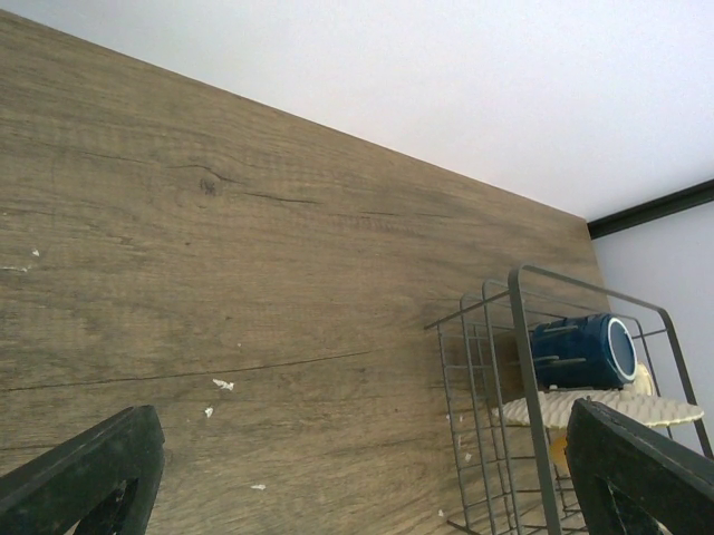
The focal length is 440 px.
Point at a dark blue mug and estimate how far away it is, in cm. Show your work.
Pixel: (578, 351)
Edge pixels: (584, 318), (584, 387)
Size in the image = 387 - 318 = 69 px
Actual size ~ 7.7 cm
Depth = focal length * actual size / size in the image = 440 * 7.7 / 69 = 49.1 cm
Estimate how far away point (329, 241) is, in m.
0.388
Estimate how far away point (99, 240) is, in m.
0.265
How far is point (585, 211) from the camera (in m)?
0.783
